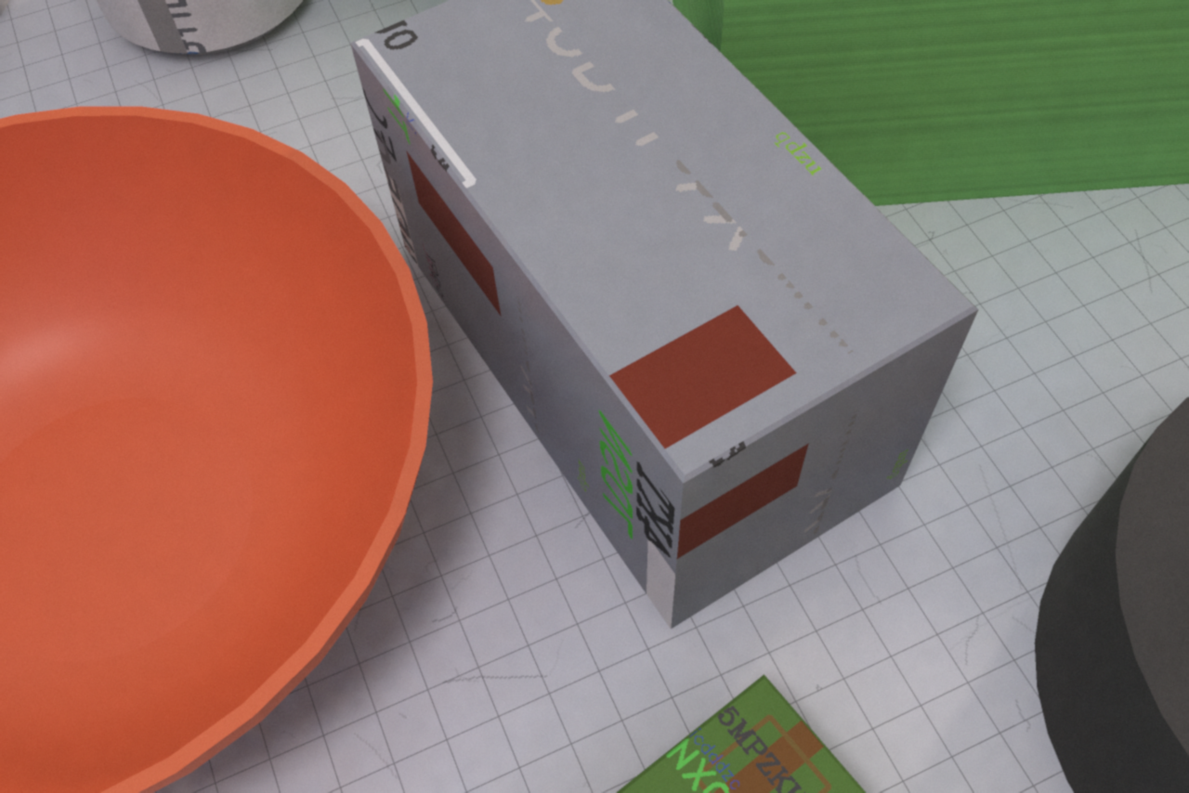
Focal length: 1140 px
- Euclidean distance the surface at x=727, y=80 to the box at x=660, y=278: 5.3 centimeters
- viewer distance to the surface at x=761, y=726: 21.1 centimeters
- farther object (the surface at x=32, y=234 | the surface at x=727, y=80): the surface at x=32, y=234
